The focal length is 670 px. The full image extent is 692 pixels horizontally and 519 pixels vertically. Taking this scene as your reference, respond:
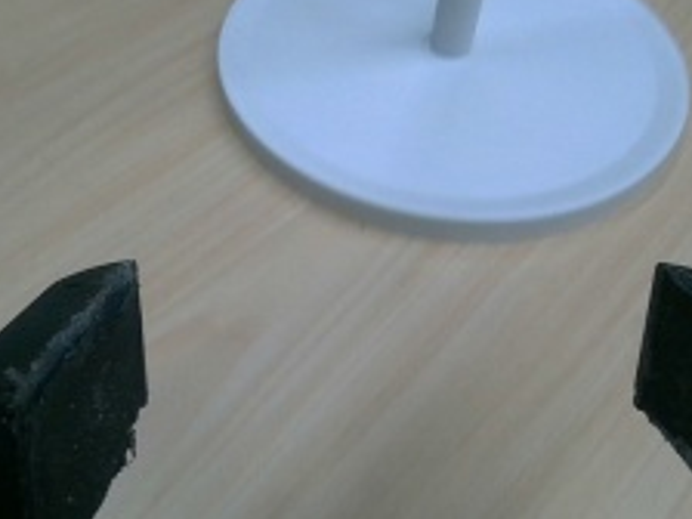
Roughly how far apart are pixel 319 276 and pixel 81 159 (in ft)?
0.373

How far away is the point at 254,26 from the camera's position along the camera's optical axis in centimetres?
31.3

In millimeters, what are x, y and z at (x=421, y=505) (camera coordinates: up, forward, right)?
(-71, 195, 22)

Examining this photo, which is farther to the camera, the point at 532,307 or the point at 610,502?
the point at 532,307

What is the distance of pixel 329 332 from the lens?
0.227m

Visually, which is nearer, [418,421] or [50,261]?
[418,421]

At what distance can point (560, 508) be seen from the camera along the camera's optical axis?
19.6 cm

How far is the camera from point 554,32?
31.9 centimetres

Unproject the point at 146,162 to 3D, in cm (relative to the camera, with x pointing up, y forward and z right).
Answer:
(4.0, 27.1, -8.1)

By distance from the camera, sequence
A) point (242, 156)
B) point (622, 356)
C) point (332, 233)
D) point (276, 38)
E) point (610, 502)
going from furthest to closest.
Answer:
point (276, 38) → point (242, 156) → point (332, 233) → point (622, 356) → point (610, 502)

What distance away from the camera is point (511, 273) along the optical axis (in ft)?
0.803

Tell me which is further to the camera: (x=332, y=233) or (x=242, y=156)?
(x=242, y=156)

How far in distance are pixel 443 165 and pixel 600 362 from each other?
0.094 metres

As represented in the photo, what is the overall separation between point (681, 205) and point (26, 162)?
0.864ft

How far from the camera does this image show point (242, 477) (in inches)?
7.76

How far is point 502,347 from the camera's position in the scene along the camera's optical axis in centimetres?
22.6

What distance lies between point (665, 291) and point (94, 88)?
273 mm

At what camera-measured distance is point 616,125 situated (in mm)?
280

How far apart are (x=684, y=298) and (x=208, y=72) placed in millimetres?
260

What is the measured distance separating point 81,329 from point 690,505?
19.0 cm

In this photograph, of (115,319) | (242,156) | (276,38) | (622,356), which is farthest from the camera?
(276,38)

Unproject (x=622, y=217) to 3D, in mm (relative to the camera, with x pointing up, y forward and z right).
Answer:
(16, 263, 108)

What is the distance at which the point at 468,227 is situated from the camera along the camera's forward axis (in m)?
0.247
